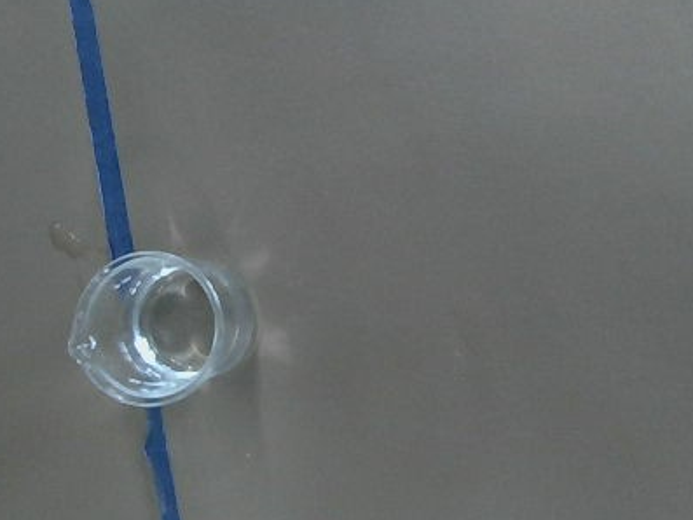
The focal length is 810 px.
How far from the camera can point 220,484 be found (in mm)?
319

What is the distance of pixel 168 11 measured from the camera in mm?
323

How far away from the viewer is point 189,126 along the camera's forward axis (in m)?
0.322

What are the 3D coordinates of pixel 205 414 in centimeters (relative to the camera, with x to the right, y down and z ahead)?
(-5.6, 6.0, 32.1)

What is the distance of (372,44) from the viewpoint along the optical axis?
31.4 centimetres

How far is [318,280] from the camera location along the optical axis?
12.44 inches

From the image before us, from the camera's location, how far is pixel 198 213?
1.053ft

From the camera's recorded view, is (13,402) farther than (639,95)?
Yes

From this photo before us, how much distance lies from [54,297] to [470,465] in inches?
6.95

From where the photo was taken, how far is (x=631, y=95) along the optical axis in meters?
0.305

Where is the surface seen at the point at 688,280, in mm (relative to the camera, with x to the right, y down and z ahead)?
(125, 7, 302)

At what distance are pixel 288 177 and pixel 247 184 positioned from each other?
1.7 centimetres

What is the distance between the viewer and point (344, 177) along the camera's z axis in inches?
12.41

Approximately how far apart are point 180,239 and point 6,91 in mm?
99

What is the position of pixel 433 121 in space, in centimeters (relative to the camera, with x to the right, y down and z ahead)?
(3.4, -5.4, 31.2)

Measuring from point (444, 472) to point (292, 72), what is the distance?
0.165m

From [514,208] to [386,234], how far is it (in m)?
0.049

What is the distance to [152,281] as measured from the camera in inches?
12.21

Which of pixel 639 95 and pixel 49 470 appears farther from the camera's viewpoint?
pixel 49 470

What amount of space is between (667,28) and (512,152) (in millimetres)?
74
